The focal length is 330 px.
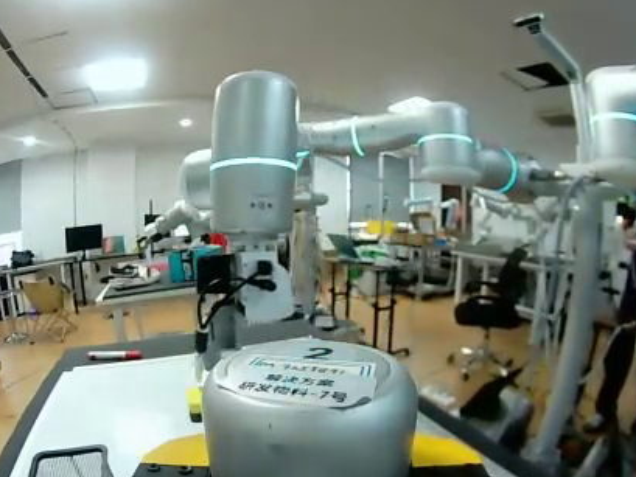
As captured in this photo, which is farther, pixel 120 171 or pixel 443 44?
pixel 120 171

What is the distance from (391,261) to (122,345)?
1.996 m

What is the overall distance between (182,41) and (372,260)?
2490 millimetres

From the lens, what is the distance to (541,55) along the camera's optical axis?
2104mm

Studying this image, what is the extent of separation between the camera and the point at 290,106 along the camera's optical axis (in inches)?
13.89

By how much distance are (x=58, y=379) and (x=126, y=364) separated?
164mm

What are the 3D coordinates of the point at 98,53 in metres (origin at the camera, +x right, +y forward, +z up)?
(-1.883, 2.092, 1.746)

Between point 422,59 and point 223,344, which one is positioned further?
point 422,59

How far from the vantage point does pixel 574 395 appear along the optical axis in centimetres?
72.8

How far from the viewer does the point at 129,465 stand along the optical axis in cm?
28.0

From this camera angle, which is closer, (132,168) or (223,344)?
(223,344)

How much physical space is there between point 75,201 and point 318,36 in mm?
4197

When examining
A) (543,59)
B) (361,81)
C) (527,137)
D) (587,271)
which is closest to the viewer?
(587,271)

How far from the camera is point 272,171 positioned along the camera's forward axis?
338 millimetres

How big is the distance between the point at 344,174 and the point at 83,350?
16.503 feet

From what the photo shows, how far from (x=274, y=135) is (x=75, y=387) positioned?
56.3cm

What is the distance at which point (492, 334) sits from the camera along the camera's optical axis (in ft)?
9.056

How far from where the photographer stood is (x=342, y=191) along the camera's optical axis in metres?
5.362

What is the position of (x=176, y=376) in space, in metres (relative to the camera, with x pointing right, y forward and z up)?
(-0.267, 0.534, -0.249)

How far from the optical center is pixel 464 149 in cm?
64.5

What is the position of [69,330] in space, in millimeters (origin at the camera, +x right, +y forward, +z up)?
(-2874, 2889, -914)

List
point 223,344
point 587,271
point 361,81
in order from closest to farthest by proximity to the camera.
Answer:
point 223,344, point 587,271, point 361,81

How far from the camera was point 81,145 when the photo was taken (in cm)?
402.5
